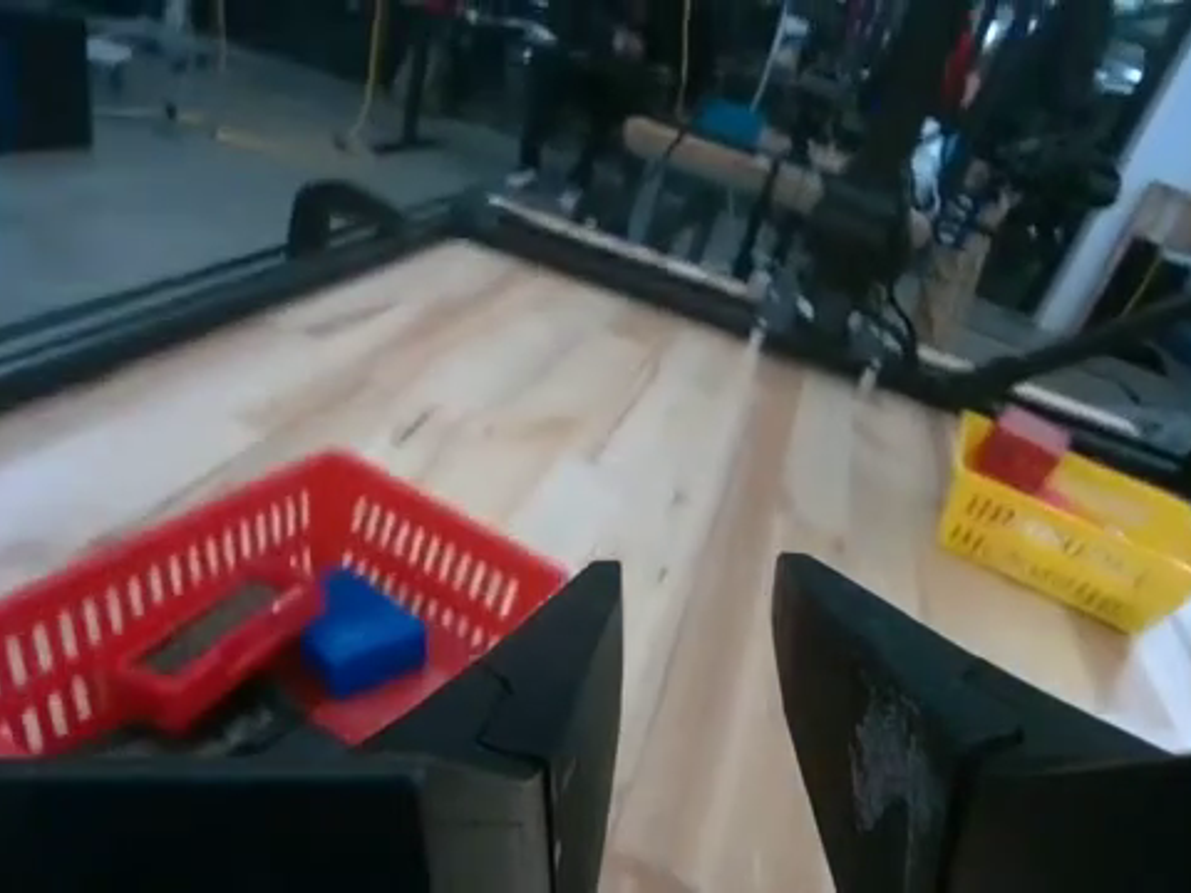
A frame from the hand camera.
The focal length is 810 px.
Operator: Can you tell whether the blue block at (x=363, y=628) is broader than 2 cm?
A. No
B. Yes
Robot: B
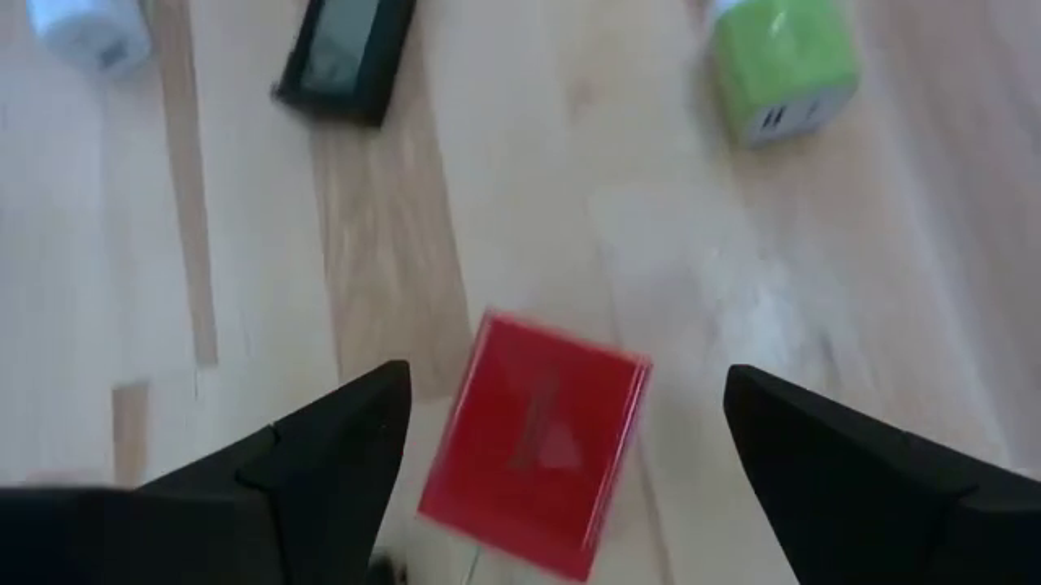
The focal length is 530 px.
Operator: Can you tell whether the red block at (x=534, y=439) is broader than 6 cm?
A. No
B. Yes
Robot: A
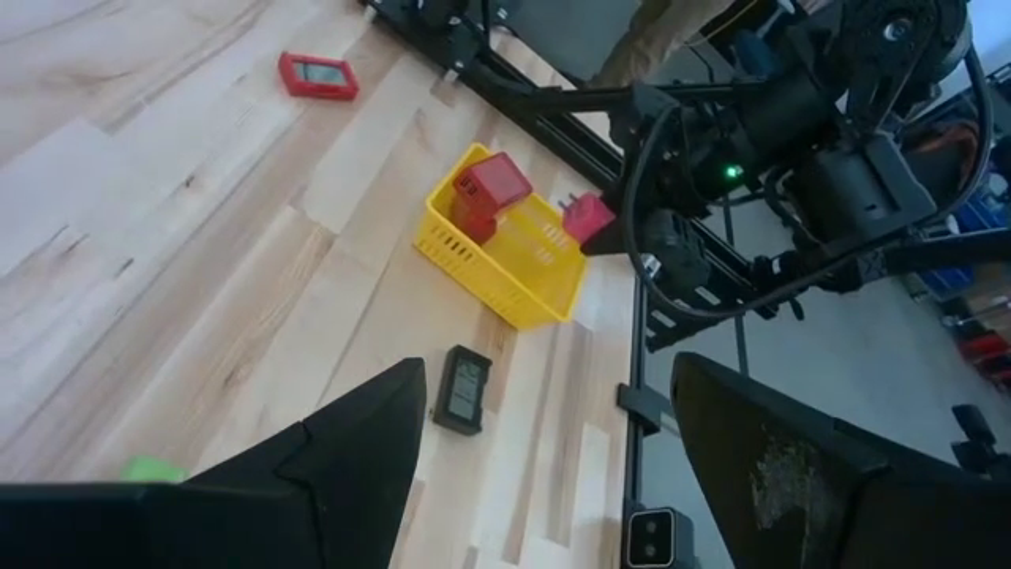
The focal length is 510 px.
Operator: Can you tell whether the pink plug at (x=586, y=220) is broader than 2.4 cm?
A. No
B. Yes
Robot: B
